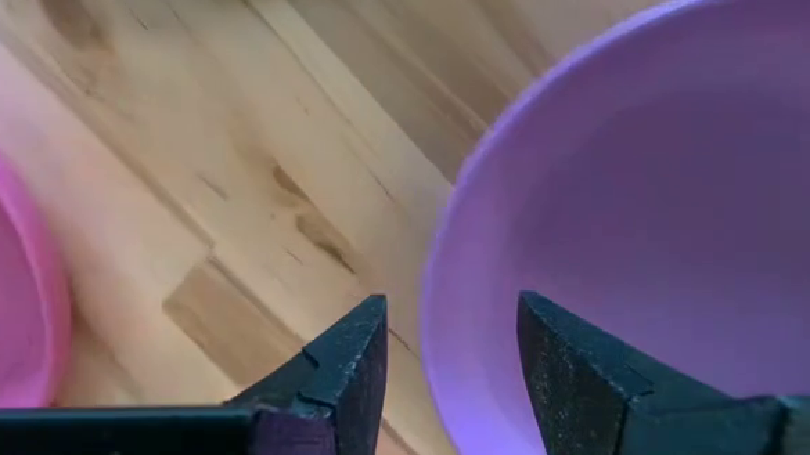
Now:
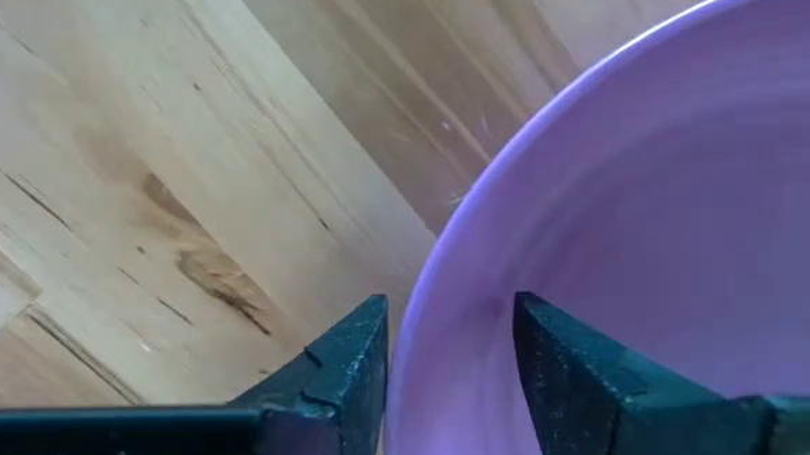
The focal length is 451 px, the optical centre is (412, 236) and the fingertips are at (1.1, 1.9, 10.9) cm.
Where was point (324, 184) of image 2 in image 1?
[387, 167]
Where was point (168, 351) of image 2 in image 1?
[291, 285]
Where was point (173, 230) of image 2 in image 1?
[292, 202]
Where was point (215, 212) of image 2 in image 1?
[317, 189]
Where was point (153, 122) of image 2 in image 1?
[278, 133]
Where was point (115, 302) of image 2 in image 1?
[258, 251]
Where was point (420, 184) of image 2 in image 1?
[451, 162]
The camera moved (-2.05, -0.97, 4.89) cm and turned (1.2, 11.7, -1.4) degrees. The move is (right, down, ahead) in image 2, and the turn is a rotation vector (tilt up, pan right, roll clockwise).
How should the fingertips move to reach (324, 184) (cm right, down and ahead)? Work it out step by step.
Match in image 1: (387, 167)
Lens distortion: small
Without the rotation = (387, 167) rotated by (-1.2, -11.7, 1.4) degrees = (294, 173)
Parallax in x = 294 - 324 = -30 px
Pixels from centre = 294 - 412 = -118 px
Depth = (focal length * move right - pixels from centre * move ahead) / parallax = (451 * (-2.05) - (-118) * 4.89) / (-30) = (-924.55 - (-577.02)) / (-30) = -347.53 / (-30) = 11.6 cm
Right of the camera = (x - centre x) * depth / focal length = (324 - 412) * 11.6 / 451 = -2.3 cm
Down from the camera = (y - centre y) * depth / focal length = (184 - 236) * 11.6 / 451 = -1.3 cm
Offset = (right, down, depth) - fingertips = (-2.3, -1.3, 11.6) - (1.1, 1.9, 10.9) = (-3.4, -3.2, 0.7) cm
If I closed now, would that point be between the fingertips? no
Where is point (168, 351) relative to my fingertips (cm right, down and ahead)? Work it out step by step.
Match in image 1: (291, 285)
Lens distortion: small
Without the rotation = (291, 285) rotated by (-1.2, -11.7, 1.4) degrees = (183, 295)
Parallax in y = 295 - 351 = -56 px
Pixels from centre = 295 - 236 = 59 px
Depth = (focal length * move down - pixels from centre * move ahead) / parallax = (451 * (-0.97) - 59 * 4.89) / (-56) = (-437.47 - 288.51) / (-56) = -725.98 / (-56) = 13.0 cm
Right of the camera = (x - centre x) * depth / focal length = (168 - 412) * 13.0 / 451 = -7.0 cm
Down from the camera = (y - centre y) * depth / focal length = (351 - 236) * 13.0 / 451 = 3.3 cm
Offset = (right, down, depth) - fingertips = (-7.0, 3.3, 13.0) - (1.1, 1.9, 10.9) = (-8.1, 1.4, 2.1) cm
If I closed now, would that point be between the fingertips? no
